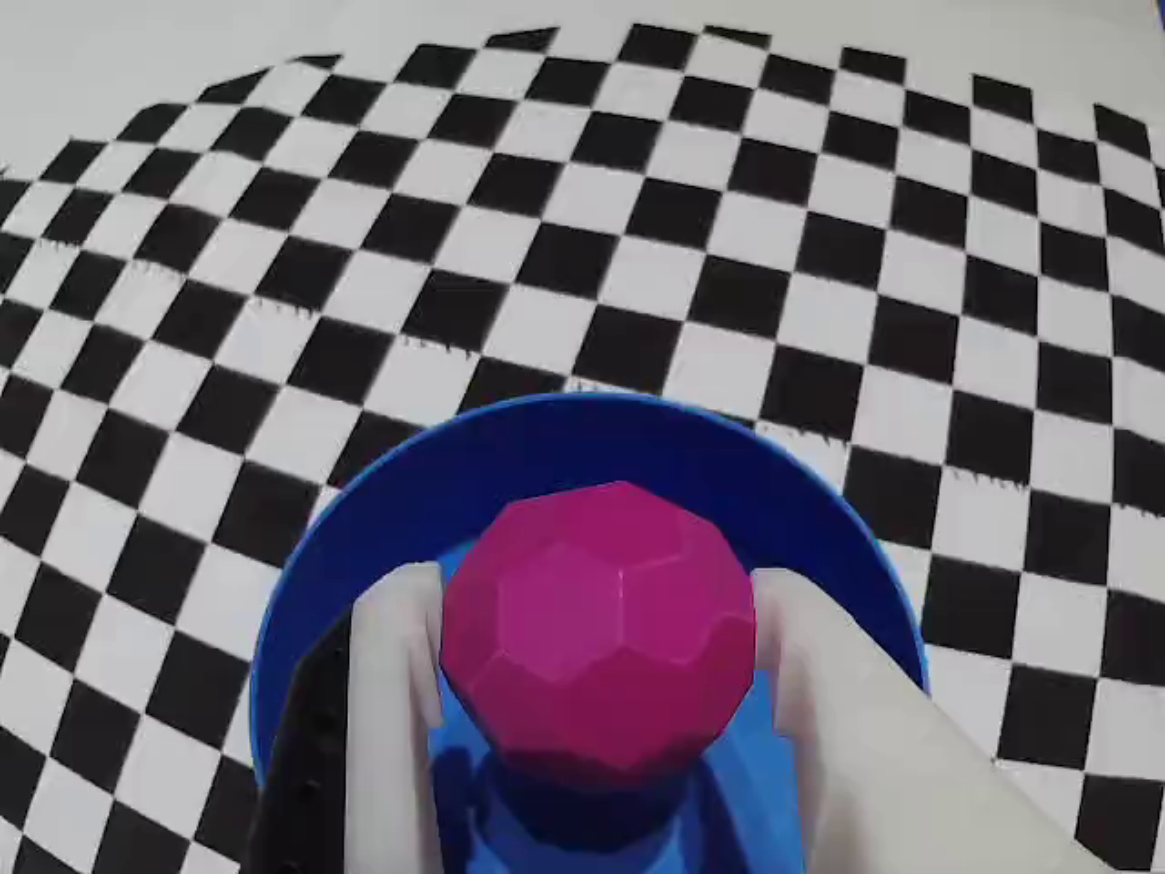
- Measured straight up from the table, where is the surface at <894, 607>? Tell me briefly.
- It's 0.036 m up.
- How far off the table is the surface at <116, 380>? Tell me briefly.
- Its height is 0.000 m.
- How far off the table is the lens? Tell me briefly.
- It's 0.174 m up.
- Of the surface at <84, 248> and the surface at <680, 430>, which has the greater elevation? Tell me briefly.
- It's the surface at <680, 430>.
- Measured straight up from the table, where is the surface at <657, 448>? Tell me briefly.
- It's 0.027 m up.
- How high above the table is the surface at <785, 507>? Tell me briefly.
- Its height is 0.026 m.
